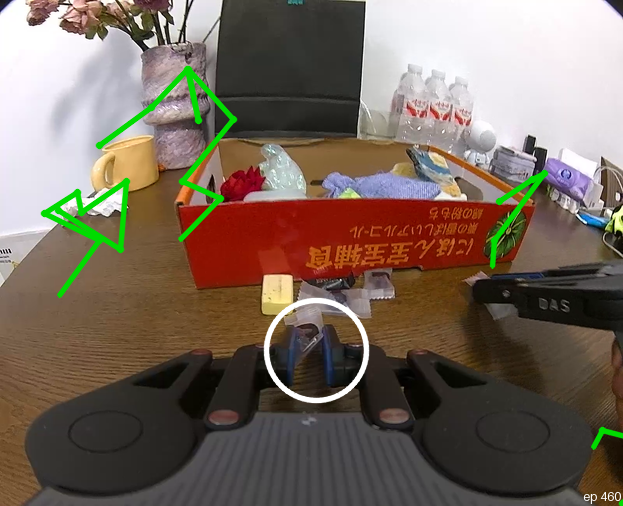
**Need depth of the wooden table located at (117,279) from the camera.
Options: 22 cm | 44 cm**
22 cm

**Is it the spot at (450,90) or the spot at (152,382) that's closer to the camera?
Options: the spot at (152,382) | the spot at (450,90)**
the spot at (152,382)

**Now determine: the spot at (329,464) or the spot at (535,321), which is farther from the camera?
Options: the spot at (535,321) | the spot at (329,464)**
the spot at (535,321)

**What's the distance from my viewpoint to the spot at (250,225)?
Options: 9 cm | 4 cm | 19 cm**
19 cm

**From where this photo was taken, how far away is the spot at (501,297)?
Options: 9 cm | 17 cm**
17 cm

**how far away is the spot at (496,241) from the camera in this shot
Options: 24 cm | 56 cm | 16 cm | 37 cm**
24 cm

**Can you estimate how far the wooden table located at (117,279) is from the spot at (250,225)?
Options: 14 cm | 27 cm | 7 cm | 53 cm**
14 cm

